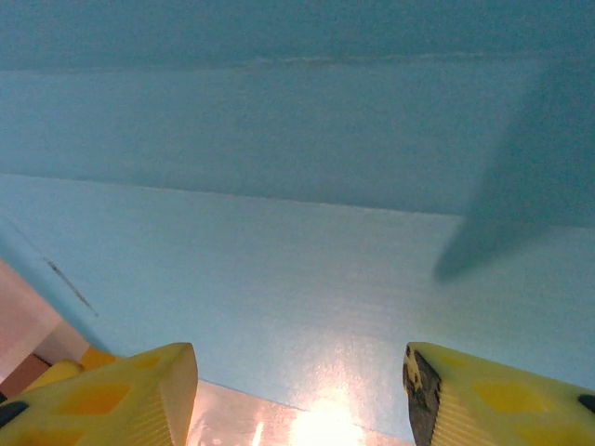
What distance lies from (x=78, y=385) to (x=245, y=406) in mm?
179

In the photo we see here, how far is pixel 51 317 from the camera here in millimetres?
249

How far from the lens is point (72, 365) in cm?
19.6

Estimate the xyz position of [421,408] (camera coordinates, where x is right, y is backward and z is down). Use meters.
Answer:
(0.029, -0.081, 0.041)

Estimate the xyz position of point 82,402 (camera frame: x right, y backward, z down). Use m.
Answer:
(-0.041, -0.070, 0.035)

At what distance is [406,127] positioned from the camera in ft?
0.218

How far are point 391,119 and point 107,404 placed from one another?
0.257ft

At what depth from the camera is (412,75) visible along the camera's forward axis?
2.40 inches

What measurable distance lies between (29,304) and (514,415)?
28.8 cm

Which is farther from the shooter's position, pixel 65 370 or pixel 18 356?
pixel 18 356

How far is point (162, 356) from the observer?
0.268 feet

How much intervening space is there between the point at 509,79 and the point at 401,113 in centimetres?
1.7

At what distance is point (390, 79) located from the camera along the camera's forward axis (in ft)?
0.205

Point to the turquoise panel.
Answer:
(297, 232)

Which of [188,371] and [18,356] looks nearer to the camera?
[188,371]

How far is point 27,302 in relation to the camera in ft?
0.806

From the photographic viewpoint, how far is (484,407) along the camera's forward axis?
0.200 ft

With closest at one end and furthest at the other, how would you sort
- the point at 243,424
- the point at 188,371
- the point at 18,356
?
the point at 188,371
the point at 243,424
the point at 18,356
